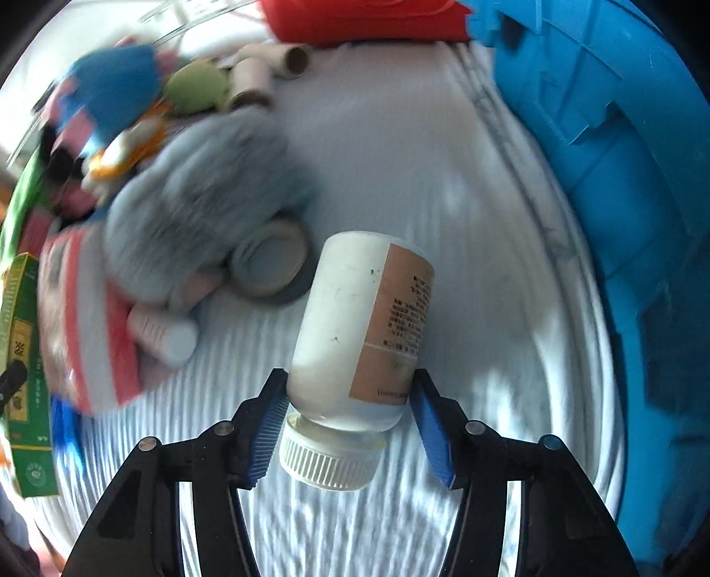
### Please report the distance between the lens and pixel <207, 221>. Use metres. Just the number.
0.105

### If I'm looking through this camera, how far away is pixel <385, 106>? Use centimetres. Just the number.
19.1

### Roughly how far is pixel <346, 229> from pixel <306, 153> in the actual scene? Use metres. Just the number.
0.076

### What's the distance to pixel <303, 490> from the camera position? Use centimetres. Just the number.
12.5

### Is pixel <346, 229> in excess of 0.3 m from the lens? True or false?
false

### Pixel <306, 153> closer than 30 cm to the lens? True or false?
true

